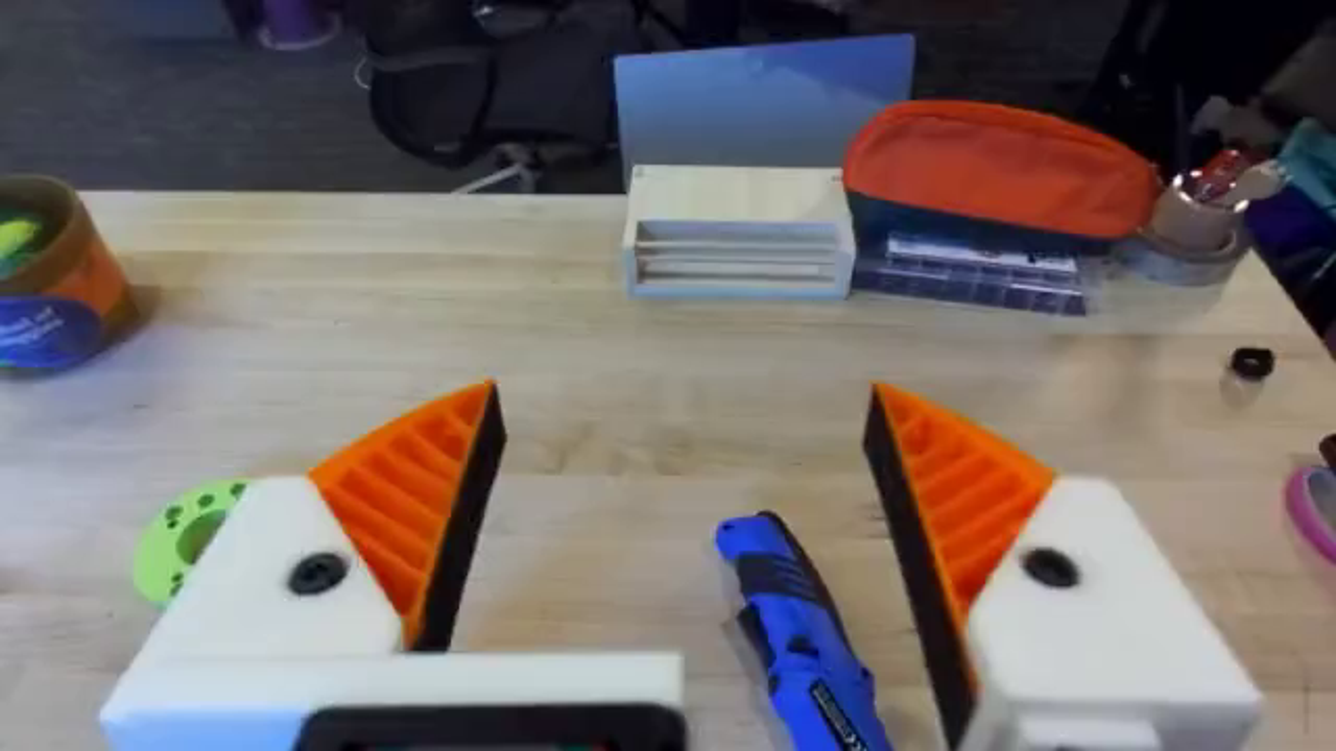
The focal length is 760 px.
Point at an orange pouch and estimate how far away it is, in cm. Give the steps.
Location: (990, 176)
Edge pixels: (844, 171), (1157, 181)
Size in the image = sqrt((1157 - 844)^2 + (181 - 171)^2) = 313 px
Real size: about 23.2 cm
Distance from the camera = focal length * real size / size in the image = 760 * 23.2 / 313 = 56.3 cm
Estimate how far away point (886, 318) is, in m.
0.619
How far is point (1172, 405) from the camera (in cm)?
56.0
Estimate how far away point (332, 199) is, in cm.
72.7
